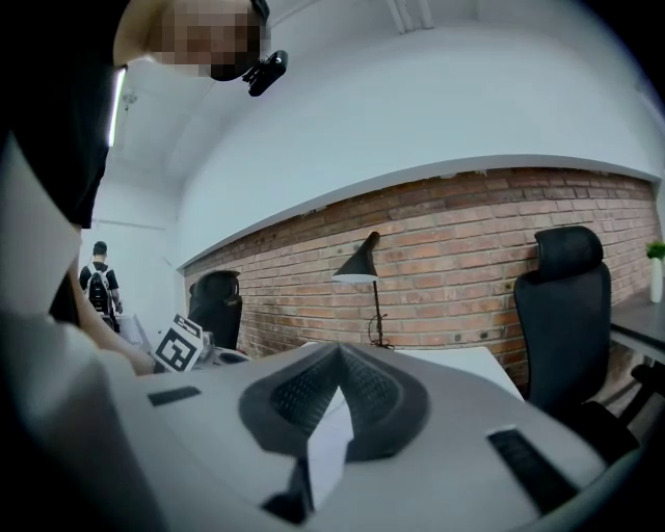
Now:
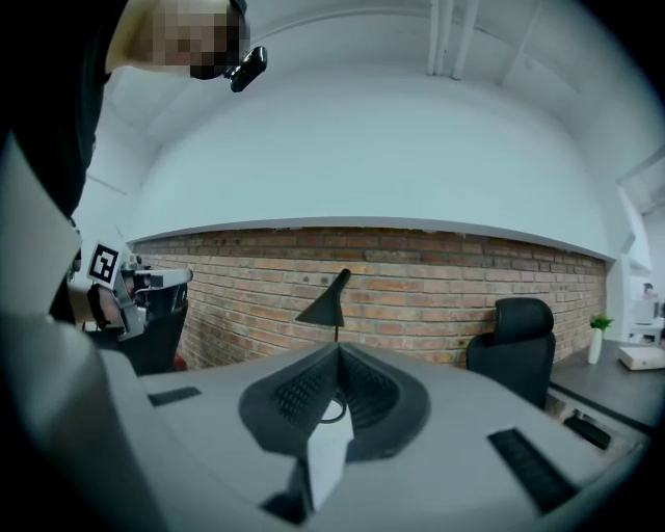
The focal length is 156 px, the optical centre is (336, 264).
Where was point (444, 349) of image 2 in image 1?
[490, 296]
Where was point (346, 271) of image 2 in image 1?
[374, 234]
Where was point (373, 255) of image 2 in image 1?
[397, 213]
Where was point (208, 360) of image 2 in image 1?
[266, 346]
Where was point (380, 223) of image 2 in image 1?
[396, 180]
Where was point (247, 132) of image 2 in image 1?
[257, 141]
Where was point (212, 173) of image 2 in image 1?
[237, 184]
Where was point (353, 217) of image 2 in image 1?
[368, 181]
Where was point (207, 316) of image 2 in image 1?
[260, 307]
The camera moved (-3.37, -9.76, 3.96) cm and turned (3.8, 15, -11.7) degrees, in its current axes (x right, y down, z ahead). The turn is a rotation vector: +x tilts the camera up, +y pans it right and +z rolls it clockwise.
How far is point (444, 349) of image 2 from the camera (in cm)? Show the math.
In image 1: (490, 296)
Lens distortion: too large to triangulate
Depth ≈ 54.0 cm
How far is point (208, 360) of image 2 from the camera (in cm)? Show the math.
In image 1: (266, 346)
Lens distortion: too large to triangulate
Depth ≈ 73.2 cm
